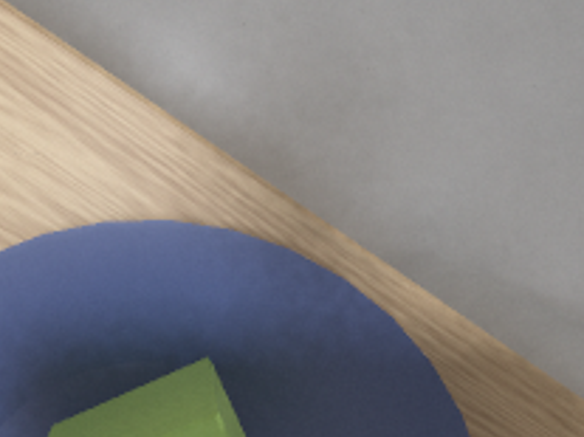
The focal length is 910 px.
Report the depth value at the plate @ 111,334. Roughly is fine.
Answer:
31 cm
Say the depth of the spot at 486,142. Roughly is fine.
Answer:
109 cm
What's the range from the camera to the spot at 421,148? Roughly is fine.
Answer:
108 cm
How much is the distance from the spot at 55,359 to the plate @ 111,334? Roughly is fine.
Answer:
2 cm
